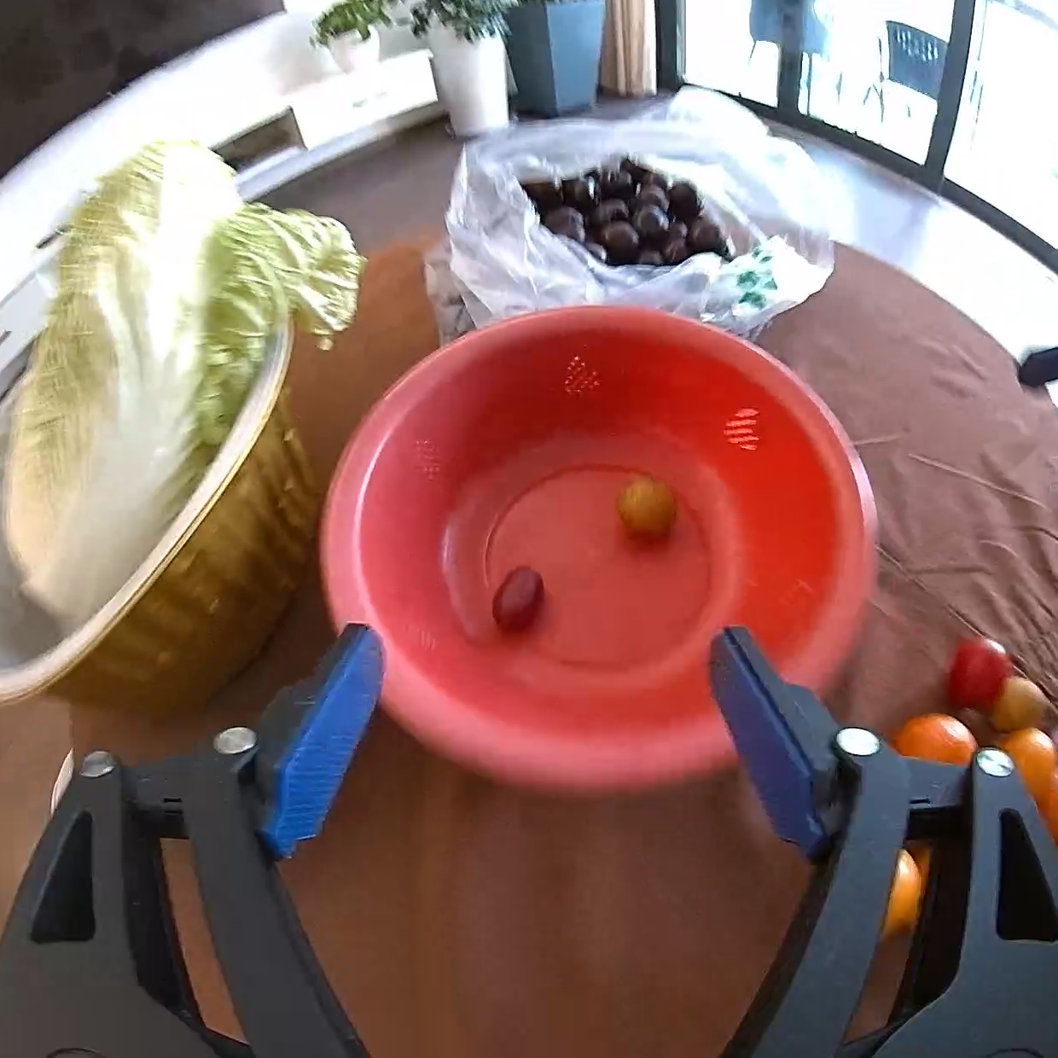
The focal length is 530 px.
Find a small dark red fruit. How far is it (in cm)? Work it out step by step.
Location: (519, 598)
Opposite edges: (507, 633), (529, 568)
Size in pixels = sqrt((529 - 507)**2 + (633 - 568)**2) = 69 px
Actual size ~ 2.7 cm
Depth = focal length * actual size / size in pixels = 530 * 2.7 / 69 = 20.7 cm
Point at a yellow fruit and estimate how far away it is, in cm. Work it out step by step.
Location: (647, 506)
Opposite edges: (633, 539), (660, 481)
Size in pixels = sqrt((660 - 633)**2 + (539 - 481)**2) = 64 px
Actual size ~ 2.7 cm
Depth = focal length * actual size / size in pixels = 530 * 2.7 / 64 = 22.4 cm
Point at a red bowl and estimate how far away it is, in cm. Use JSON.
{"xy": [425, 462], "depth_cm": 21.6}
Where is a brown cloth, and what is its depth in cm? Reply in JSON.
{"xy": [988, 504], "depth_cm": 21.7}
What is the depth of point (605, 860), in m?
0.155
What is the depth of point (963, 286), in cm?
108.4
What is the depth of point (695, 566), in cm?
21.8
